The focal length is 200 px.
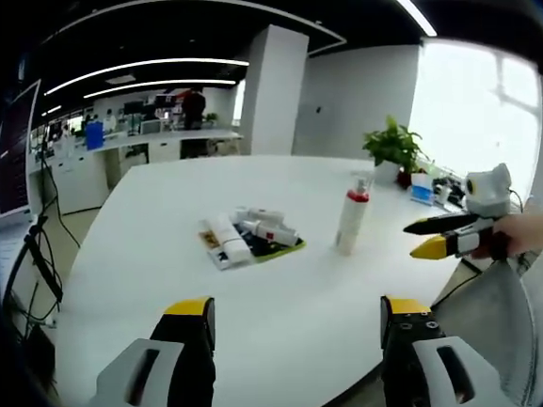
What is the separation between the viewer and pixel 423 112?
5.549 feet

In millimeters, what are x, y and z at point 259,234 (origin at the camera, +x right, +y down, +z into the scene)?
(-25, 64, 407)

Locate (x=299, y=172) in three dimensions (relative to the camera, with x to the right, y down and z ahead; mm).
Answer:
(137, -152, 961)

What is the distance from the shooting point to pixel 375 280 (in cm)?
31.3

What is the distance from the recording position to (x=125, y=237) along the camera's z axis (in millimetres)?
364

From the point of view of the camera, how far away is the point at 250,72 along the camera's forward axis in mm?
2558

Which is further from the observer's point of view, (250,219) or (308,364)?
(250,219)

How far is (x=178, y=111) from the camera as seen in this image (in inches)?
148.97

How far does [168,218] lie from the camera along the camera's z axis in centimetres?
45.9

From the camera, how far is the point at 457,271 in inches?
12.41

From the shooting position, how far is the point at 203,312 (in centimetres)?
8.8

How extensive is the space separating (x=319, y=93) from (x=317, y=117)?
44.9 cm

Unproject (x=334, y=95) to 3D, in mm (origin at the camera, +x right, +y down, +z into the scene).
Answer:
(974, -1777, 2781)

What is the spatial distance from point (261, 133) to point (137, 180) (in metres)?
2.309

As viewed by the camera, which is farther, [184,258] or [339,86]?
[339,86]

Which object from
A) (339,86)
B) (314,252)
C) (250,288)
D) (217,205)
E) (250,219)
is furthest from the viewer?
(339,86)

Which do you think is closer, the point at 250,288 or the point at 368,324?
the point at 368,324

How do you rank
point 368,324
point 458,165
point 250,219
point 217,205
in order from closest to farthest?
point 368,324
point 250,219
point 217,205
point 458,165

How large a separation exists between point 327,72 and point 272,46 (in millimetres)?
1161

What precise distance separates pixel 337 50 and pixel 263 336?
3801mm

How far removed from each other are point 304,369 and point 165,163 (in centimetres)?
110.0

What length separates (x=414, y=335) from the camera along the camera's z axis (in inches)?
2.09

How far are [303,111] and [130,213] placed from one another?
3.596 metres
